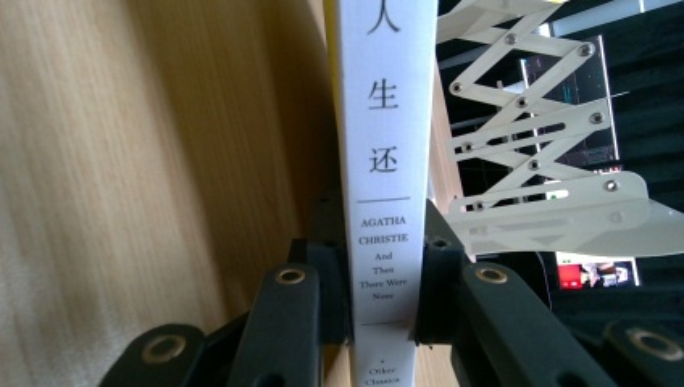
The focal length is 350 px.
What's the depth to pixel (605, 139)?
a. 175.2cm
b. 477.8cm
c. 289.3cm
a.
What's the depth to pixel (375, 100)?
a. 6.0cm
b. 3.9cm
a.
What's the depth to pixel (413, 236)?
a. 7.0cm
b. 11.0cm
a.
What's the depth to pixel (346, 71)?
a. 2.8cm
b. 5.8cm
b.
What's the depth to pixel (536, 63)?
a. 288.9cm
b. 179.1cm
b.
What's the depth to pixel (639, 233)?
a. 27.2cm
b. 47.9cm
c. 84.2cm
a.
